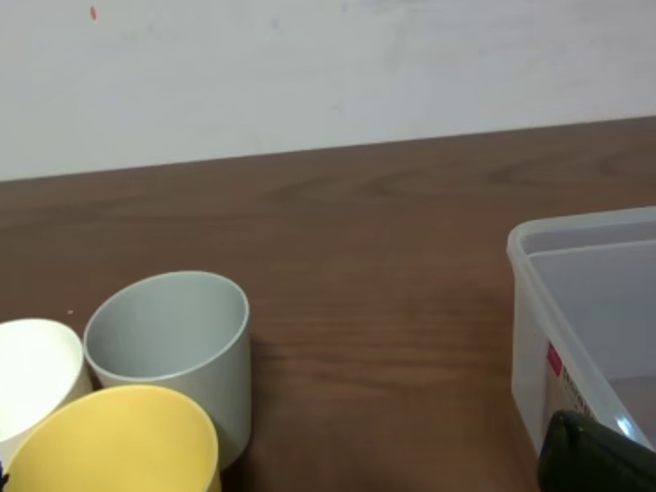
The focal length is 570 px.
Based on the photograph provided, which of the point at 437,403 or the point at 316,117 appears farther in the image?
the point at 316,117

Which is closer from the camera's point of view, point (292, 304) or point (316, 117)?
point (292, 304)

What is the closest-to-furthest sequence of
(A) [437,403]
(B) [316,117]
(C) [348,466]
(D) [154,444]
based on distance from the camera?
1. (D) [154,444]
2. (C) [348,466]
3. (A) [437,403]
4. (B) [316,117]

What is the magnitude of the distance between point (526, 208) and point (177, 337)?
31.4 centimetres

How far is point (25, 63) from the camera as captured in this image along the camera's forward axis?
0.535 metres

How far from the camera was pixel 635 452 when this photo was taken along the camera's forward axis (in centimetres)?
8.1

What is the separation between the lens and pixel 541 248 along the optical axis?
283 millimetres

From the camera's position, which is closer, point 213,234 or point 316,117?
point 213,234

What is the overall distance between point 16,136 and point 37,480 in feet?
1.583

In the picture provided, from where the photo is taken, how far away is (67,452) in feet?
0.713

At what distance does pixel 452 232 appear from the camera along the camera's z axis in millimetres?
461

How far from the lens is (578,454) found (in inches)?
3.51

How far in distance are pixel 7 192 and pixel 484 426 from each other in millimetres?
537

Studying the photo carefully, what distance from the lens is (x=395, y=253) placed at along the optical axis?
44.0cm

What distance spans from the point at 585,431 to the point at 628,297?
23.8cm

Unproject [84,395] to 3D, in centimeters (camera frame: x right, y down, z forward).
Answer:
(-10.5, 6.5, 23.4)

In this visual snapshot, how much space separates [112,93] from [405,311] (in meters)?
0.378

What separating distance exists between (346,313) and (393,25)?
0.301 meters

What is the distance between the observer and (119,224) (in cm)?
50.8

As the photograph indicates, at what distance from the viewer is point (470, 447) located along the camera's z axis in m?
0.292

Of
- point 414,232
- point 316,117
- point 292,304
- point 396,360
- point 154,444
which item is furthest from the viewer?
point 316,117

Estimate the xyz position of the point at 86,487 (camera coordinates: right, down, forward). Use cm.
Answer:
(-10.1, 10.2, 22.7)

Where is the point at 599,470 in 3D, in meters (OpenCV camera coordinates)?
(0.038, 0.031, 0.084)
